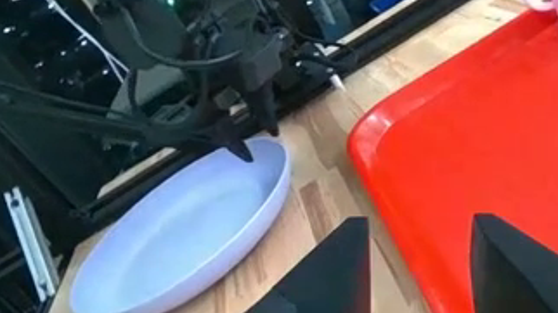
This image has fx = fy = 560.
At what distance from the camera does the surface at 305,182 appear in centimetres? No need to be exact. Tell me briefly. Estimated at 58 centimeters.
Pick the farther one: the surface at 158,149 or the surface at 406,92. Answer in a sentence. The surface at 158,149 is further away.
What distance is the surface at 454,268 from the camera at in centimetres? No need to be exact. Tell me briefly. 35 centimeters or so.
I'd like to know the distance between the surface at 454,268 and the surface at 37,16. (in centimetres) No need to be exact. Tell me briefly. Just about 407 centimeters.
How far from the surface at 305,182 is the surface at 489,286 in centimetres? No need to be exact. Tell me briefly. Best guess: 49 centimeters.
